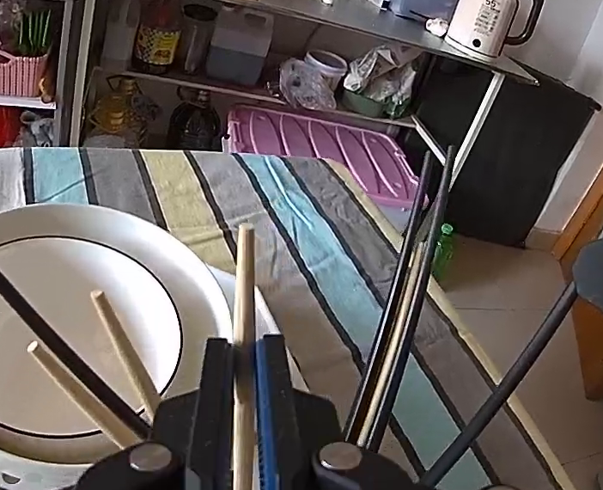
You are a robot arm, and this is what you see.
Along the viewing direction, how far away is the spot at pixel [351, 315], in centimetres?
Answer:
39.8 cm
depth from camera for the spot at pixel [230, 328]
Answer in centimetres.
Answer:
24.4 cm
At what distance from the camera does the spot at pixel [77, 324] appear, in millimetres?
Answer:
243 mm
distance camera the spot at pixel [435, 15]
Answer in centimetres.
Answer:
131.1 cm
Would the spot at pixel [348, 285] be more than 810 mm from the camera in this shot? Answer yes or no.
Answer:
no
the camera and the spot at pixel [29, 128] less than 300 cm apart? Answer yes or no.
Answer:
yes
